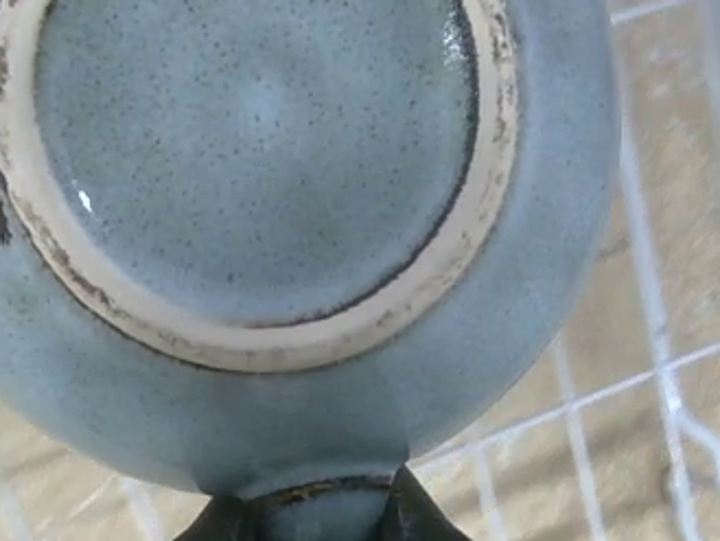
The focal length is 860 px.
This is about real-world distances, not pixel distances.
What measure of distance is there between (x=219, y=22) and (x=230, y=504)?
0.203 ft

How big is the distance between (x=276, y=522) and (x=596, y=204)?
0.204 feet

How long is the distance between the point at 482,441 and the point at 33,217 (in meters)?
0.177

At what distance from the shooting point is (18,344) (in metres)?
0.112

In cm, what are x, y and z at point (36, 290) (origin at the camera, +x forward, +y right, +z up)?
(11.0, -4.2, -0.3)

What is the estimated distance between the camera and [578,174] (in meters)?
0.119

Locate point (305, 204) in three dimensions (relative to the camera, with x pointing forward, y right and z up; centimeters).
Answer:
(11.0, -0.7, 0.8)

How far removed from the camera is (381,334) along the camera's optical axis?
113 millimetres

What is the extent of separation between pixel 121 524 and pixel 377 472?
137mm

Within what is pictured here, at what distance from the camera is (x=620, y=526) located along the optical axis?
10.72 inches

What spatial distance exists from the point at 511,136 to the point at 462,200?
0.010m

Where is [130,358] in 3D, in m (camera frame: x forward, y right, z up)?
(0.111, -0.030, -0.011)

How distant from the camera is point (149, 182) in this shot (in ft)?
0.355

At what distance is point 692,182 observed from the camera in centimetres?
26.6

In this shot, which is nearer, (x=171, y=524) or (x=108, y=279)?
(x=108, y=279)

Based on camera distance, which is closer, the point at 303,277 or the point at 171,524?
the point at 303,277

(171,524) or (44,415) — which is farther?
(171,524)

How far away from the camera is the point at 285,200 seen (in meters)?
0.109

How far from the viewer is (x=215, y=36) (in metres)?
0.107

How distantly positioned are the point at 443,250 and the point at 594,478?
180 mm

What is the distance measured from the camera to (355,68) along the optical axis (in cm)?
10.9
